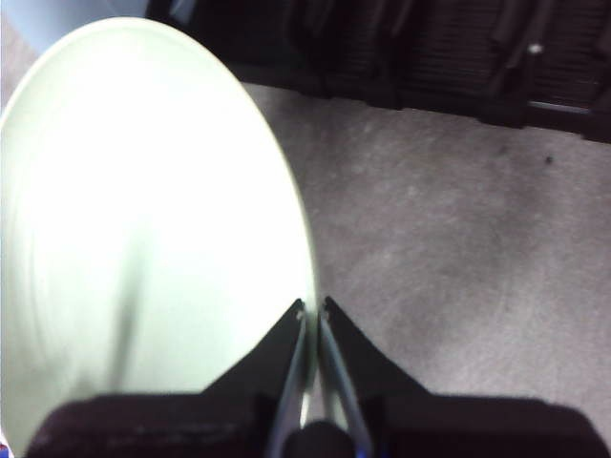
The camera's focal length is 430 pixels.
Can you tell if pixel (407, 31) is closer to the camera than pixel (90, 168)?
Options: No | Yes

No

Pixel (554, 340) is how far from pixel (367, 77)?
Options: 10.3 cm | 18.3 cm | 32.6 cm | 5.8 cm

18.3 cm

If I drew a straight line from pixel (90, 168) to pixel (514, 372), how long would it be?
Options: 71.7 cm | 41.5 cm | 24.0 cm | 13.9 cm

24.0 cm

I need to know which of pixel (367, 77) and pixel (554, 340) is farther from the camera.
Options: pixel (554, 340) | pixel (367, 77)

pixel (367, 77)

